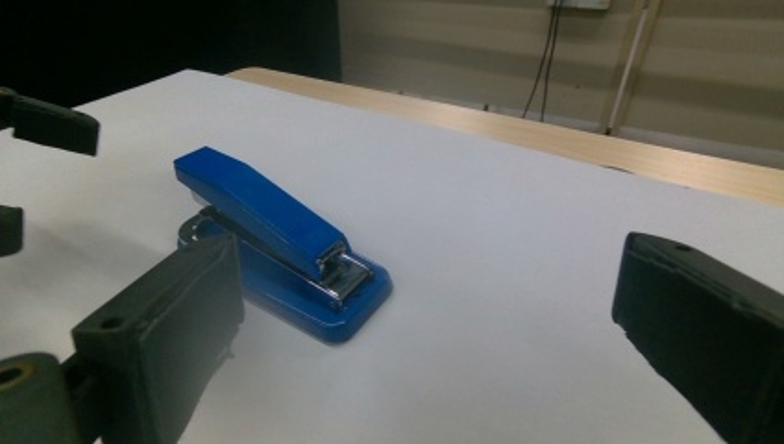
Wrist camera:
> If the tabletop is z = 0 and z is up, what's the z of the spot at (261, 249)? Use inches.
approximately 0.9 inches
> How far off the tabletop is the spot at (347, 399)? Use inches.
approximately 0.0 inches
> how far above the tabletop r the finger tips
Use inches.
approximately 3.4 inches
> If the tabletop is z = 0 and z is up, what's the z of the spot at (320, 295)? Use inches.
approximately 0.6 inches
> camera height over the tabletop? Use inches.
approximately 6.3 inches
